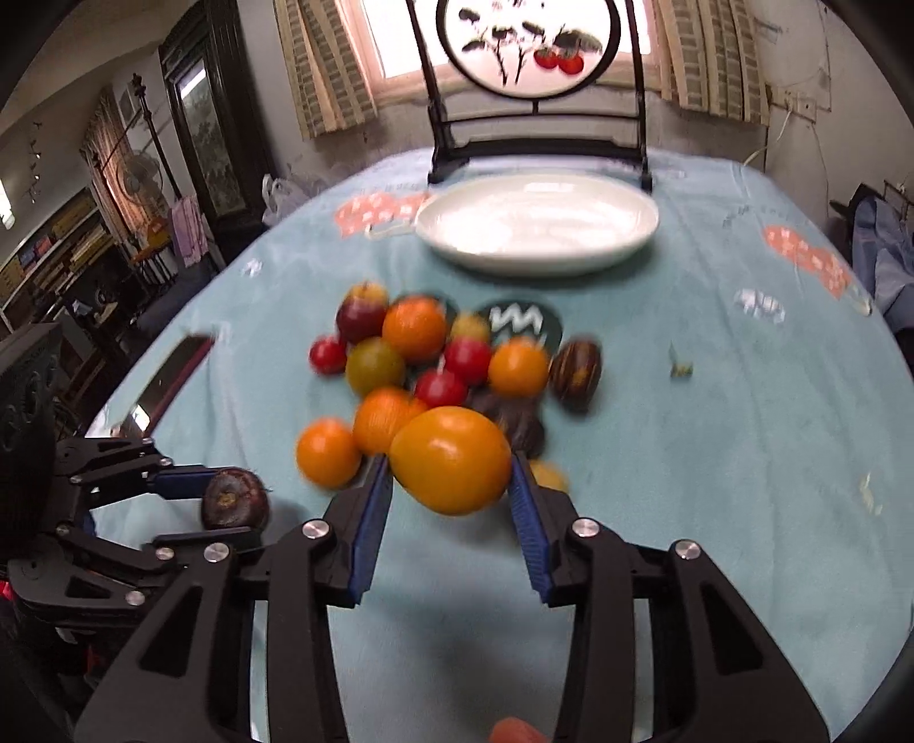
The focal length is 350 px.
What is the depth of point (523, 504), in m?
0.096
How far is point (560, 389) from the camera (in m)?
0.182
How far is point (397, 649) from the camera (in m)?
0.119
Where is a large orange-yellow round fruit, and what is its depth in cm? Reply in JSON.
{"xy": [452, 460], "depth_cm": 10.1}
